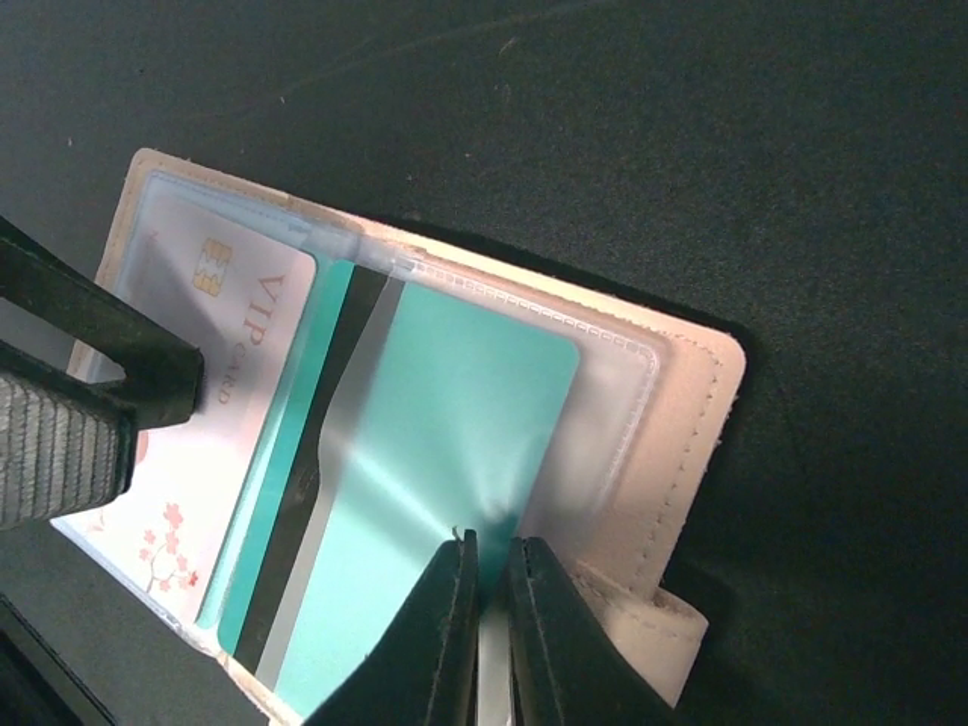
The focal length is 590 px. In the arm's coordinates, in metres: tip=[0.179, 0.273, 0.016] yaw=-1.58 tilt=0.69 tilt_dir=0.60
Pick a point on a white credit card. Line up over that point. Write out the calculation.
White credit card: pixel (214, 280)
Going straight down, the gripper lands at: (495, 570)
Gap right in the picture ≈ -0.069 m
Gap up in the picture ≈ 0.055 m
Picture right, in the arm's axes = (cos(yaw), sin(yaw)) = (cos(-1.58), sin(-1.58)) = (-0.009, -1.000)
Picture up, in the arm's axes = (-sin(yaw), cos(yaw)) = (1.000, -0.009)
Move = gap right × picture right + gap up × picture up = -0.069 × (-0.009, -1.000) + 0.055 × (1.000, -0.009) = (0.056, 0.069) m
Target = tip + move = (0.179, 0.273) + (0.056, 0.069) = (0.235, 0.342) m
Length of the move = √(0.056² + 0.069²) = 0.089 m
Lined up already (within 0.02 m)? 0.089 ≥ 0.02, so no
